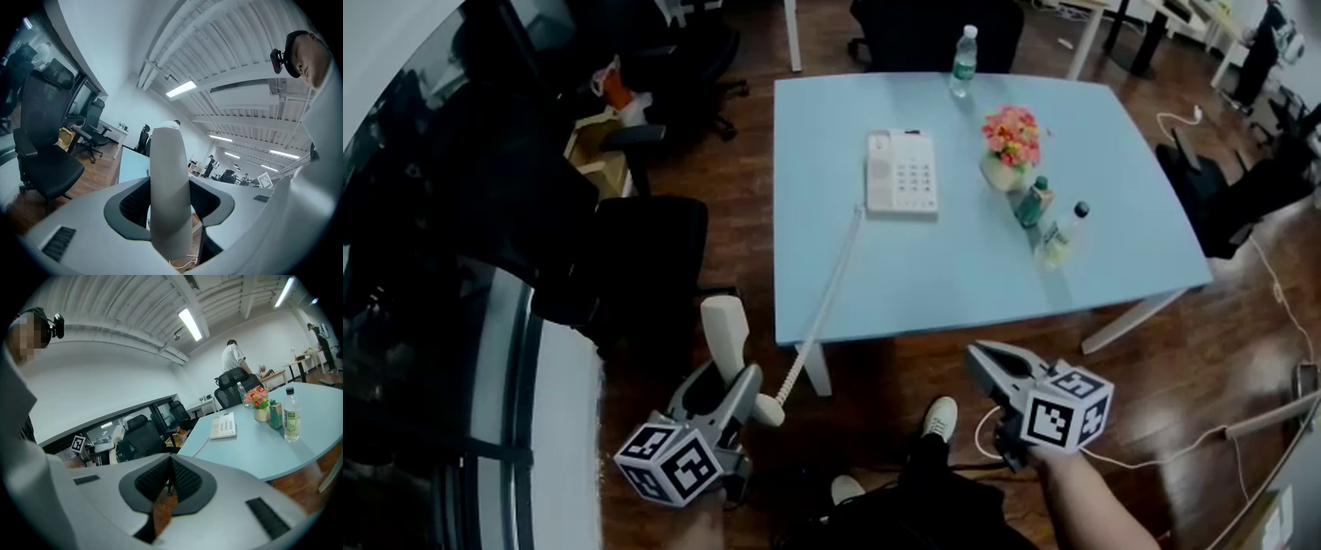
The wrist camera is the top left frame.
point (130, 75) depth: 2244 millimetres.
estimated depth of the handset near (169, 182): 96 millimetres.
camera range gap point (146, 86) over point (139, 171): 1856 millimetres.
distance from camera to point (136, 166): 606 millimetres.
